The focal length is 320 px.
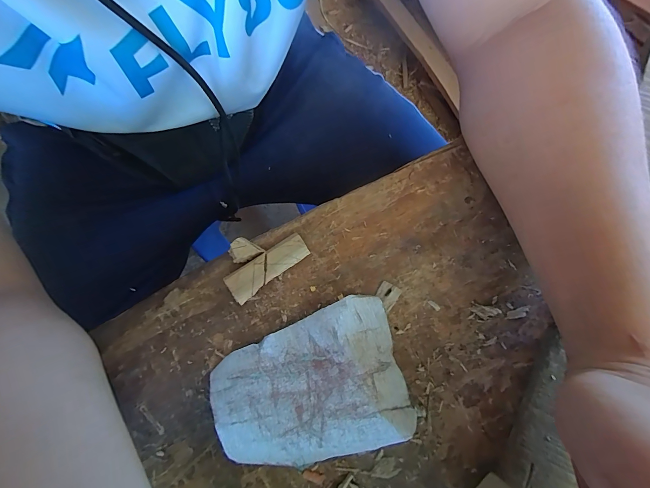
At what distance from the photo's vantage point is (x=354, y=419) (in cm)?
18.5

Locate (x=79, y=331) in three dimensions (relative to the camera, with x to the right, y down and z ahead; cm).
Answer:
(-16.5, 5.8, 21.4)

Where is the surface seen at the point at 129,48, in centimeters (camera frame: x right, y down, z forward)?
(-12.4, -12.4, 20.3)

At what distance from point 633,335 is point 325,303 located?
6.24 inches

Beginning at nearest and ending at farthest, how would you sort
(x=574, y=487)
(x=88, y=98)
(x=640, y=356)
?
(x=640, y=356) < (x=574, y=487) < (x=88, y=98)

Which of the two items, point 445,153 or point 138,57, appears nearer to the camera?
point 138,57

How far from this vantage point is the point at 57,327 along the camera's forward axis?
201mm

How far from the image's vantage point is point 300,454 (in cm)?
18.9

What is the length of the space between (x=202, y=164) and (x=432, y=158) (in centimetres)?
29.0

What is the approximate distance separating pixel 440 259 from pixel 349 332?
0.280 feet

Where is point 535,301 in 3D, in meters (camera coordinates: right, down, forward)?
(0.145, 0.039, 0.219)

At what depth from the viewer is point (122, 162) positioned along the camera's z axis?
40.3 centimetres

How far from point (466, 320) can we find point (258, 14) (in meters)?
0.267

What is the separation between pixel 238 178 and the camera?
424 mm

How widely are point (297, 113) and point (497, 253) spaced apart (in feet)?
1.022

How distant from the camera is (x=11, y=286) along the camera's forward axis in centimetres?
20.7

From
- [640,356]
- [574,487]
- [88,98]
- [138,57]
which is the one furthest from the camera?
[88,98]

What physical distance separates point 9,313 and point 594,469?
29.6 centimetres

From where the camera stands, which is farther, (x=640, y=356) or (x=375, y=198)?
(x=375, y=198)

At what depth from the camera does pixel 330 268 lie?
23.1 cm

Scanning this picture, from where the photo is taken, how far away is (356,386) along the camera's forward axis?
189mm

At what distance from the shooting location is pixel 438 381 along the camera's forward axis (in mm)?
207

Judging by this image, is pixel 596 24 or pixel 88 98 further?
pixel 88 98
